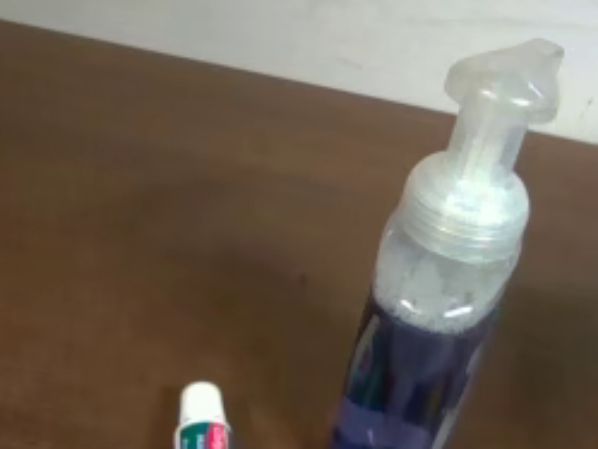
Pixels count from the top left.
(1) pixel (x=138, y=123) vs pixel (x=419, y=236), which is further away
Solution: That's pixel (x=138, y=123).
(2) What is the depth value of pixel (x=114, y=3)?
Solution: That's 0.621 m.
(3) Please report the distance between the lens and pixel (x=51, y=356).
Solution: It's 0.343 m away.
(4) What's the range from the camera to pixel (x=205, y=25)?
Solution: I'd estimate 0.620 m.
(5) the depth at pixel (x=99, y=27)?
Solution: Roughly 0.633 m from the viewpoint.
